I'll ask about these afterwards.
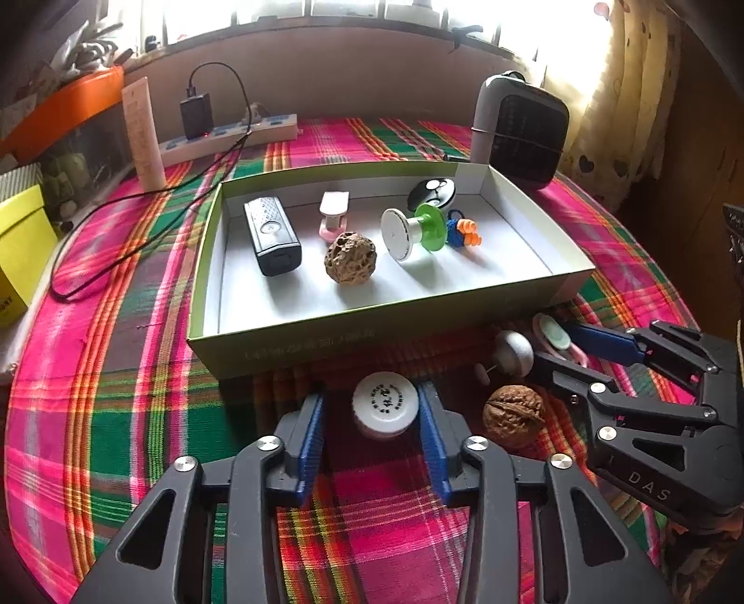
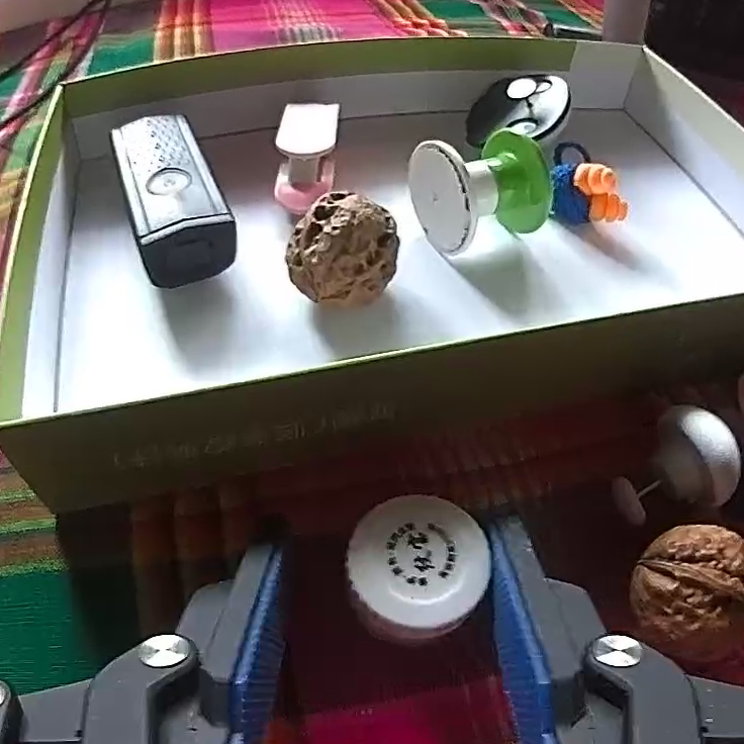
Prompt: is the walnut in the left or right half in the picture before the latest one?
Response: Right

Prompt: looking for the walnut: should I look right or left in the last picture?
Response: Right

